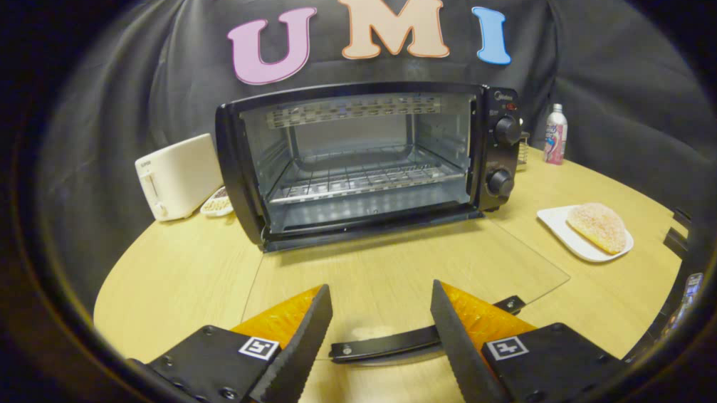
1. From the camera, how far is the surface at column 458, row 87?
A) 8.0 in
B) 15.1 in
A) 8.0 in
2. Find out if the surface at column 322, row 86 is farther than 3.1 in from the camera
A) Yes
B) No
A) Yes
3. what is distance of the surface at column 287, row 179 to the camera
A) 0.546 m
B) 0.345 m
B) 0.345 m
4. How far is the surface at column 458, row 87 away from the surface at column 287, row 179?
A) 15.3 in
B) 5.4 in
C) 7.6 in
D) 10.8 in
D) 10.8 in
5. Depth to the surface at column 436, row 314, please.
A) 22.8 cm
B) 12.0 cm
B) 12.0 cm
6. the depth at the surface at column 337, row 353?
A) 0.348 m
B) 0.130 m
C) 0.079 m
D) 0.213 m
B) 0.130 m
